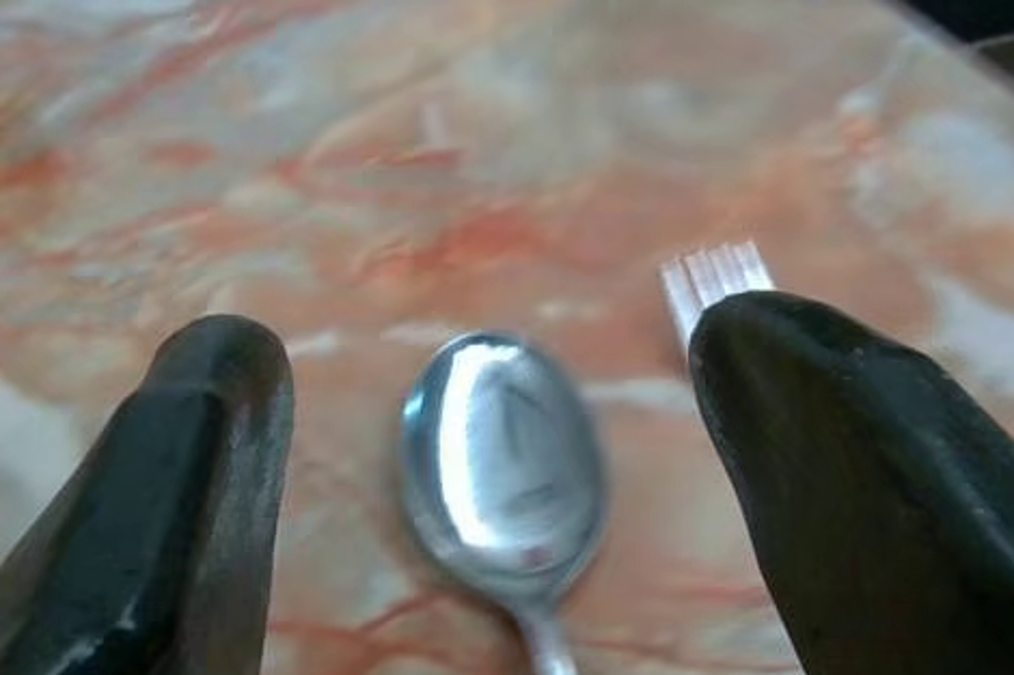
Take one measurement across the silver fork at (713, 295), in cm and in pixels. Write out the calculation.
Physical span ≈ 2.6 cm
Opposite edges: (671, 310), (770, 277)
Apparent span = √((770 - 671)² + (310 - 277)²) = 104 px
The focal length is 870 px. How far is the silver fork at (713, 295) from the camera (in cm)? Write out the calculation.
Distance = focal length × physical span / apparent span = 870 × 2.6 / 104 = 21.8 cm
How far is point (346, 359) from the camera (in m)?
0.22
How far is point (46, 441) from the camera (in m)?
0.21
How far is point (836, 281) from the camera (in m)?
0.21
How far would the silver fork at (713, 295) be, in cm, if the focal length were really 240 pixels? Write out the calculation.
Distance = focal length × physical span / apparent span = 240 × 2.6 / 104 = 6.0 cm
